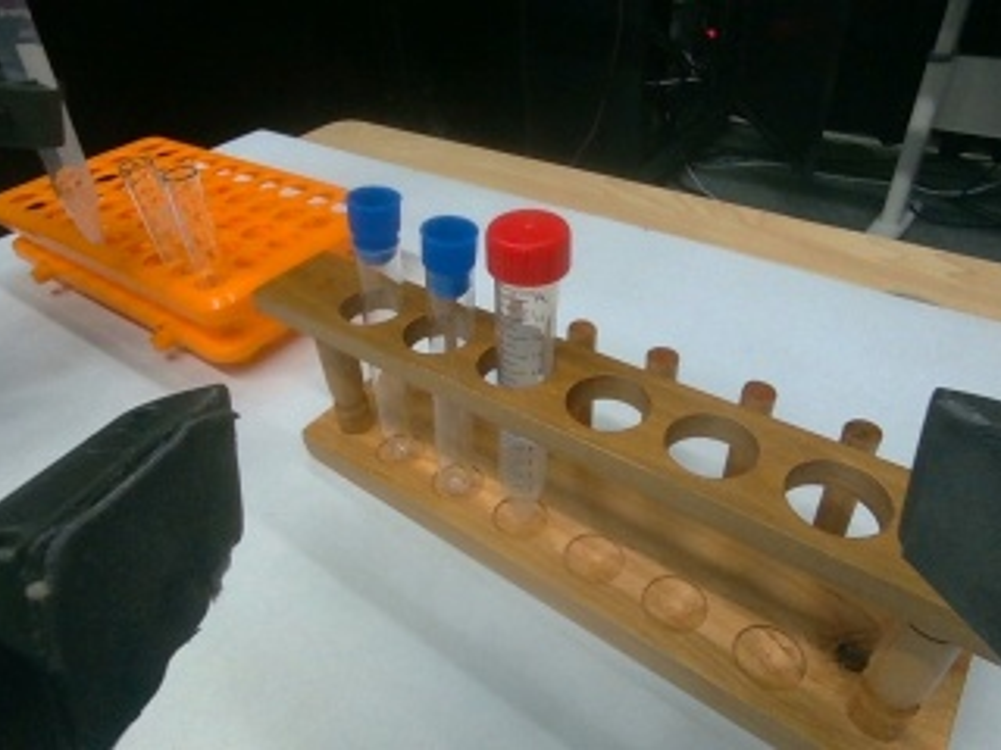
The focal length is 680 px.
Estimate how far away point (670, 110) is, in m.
1.76
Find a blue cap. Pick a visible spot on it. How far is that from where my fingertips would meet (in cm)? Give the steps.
Where the fingertips would meet: at (553, 413), depth ≈ 11.2 cm
Blue cap: at (448, 229), depth ≈ 18.8 cm
Ahead = object depth - fingertip depth = 18.8 - 11.2 = 7.6 cm
Right of the fingertips ≈ -2.3 cm
Down from the fingertips ≈ -4.6 cm
Distance = √(ahead² + right² + down²) = √(7.6² + (-2.3)² + (-4.6)²) = 9.2 cm
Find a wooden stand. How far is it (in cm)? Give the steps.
Location: (780, 614)
Opposite edges: (307, 262), (965, 673)
Apparent size = √((965 - 307)² + (673 - 262)²) = 776 px
Real size ≈ 24.4 cm
Depth = focal length × real size / apparent size = 680 × 24.4 / 776 = 21.4 cm
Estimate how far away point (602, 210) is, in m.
0.49
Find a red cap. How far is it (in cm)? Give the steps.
Location: (527, 232)
Opposite edges: (486, 248), (567, 248)
Apparent size = 567 - 486 = 81 px
Real size ≈ 1.9 cm
Depth = focal length × real size / apparent size = 680 × 1.9 / 81 = 16.0 cm
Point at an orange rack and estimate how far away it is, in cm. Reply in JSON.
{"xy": [276, 210], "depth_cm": 38.0}
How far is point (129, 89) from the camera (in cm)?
116.7
